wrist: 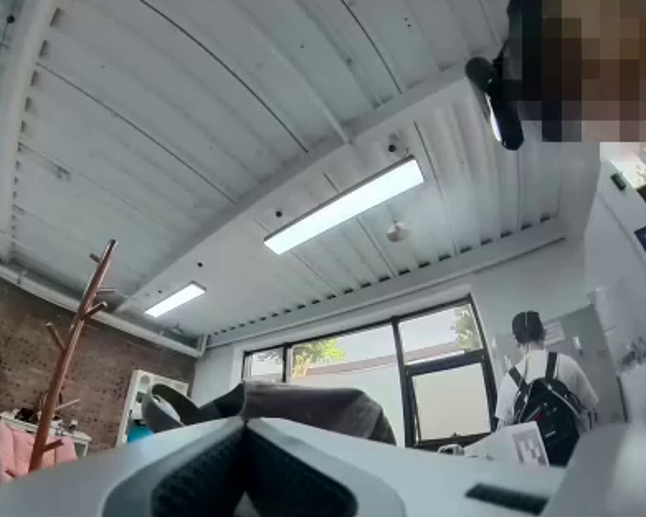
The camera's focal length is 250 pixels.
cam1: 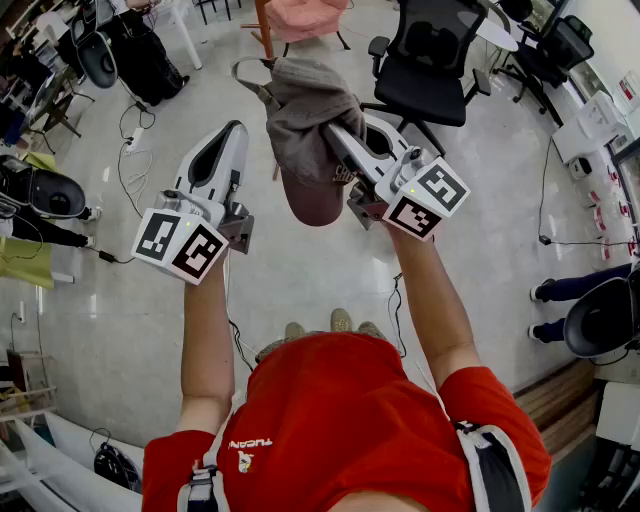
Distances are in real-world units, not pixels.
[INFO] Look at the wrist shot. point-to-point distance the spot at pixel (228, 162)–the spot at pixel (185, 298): 5.0 feet
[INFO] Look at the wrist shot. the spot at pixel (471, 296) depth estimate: 9.2 feet
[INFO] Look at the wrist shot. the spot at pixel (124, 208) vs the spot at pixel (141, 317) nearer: the spot at pixel (124, 208)
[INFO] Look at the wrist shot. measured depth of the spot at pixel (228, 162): 5.6 feet
